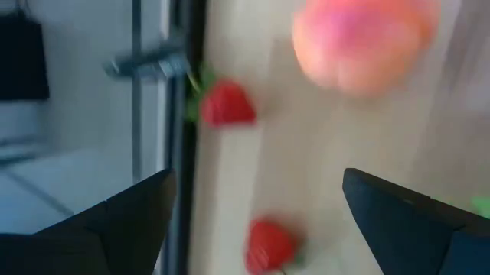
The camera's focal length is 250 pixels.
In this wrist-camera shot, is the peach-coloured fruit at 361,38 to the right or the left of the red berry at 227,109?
Right
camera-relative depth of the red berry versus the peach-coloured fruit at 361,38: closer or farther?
Farther
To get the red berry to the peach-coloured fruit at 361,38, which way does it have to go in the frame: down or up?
Up
